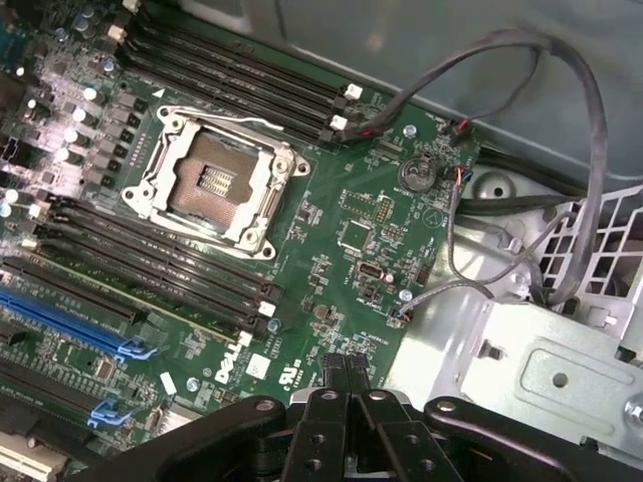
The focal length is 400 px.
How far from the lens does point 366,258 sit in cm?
24.3

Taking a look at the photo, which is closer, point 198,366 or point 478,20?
point 478,20

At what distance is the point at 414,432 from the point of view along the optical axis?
0.087 m

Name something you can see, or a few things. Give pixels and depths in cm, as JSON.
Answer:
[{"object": "motherboard", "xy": [352, 215], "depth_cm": 24.4}]

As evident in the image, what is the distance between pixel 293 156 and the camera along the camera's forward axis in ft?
0.795

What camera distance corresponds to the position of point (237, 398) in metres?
0.241

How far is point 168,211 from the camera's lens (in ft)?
0.795

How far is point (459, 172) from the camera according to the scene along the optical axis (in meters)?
0.225

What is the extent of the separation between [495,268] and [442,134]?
3.67 inches

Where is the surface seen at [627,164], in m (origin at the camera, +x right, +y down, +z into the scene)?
(0.171, -0.046, 0.218)

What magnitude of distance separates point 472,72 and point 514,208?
0.099 meters

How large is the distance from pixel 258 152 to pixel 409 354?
0.160m

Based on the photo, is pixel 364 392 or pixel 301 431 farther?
pixel 364 392

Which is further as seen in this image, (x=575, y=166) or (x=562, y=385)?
(x=575, y=166)

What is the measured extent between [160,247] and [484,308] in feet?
0.614

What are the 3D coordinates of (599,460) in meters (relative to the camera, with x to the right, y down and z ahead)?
(0.056, 0.043, 0.078)

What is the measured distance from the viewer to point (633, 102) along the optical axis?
0.170m

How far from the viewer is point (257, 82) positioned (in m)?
0.242
